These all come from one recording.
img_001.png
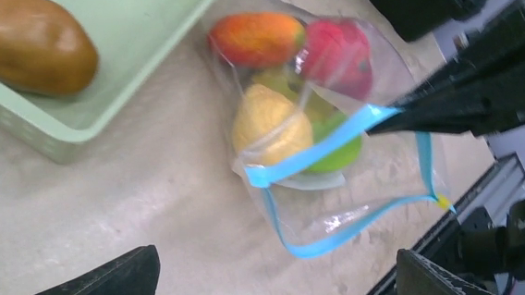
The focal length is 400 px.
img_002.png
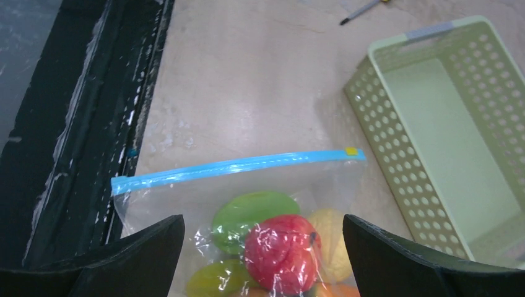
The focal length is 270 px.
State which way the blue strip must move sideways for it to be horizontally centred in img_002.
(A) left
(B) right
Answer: B
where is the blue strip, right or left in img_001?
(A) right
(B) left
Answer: A
